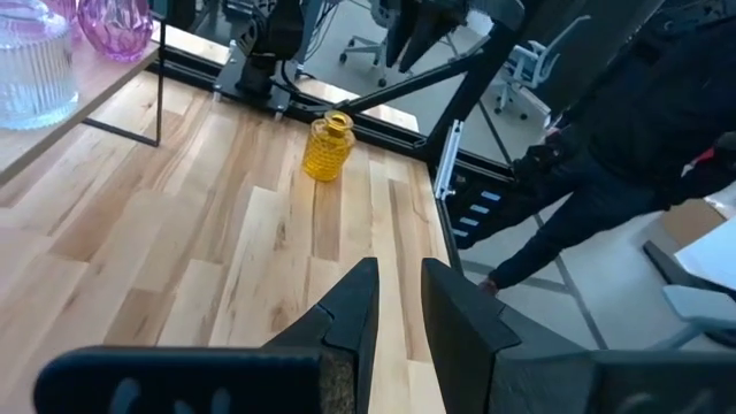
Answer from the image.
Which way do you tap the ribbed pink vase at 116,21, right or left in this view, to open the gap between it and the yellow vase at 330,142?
Left.

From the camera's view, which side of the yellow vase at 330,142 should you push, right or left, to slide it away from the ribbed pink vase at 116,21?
Left.

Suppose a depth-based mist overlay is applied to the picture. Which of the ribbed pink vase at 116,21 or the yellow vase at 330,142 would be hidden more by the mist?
The yellow vase.

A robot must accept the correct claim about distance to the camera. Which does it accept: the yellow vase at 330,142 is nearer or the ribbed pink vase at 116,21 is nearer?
The ribbed pink vase is nearer.

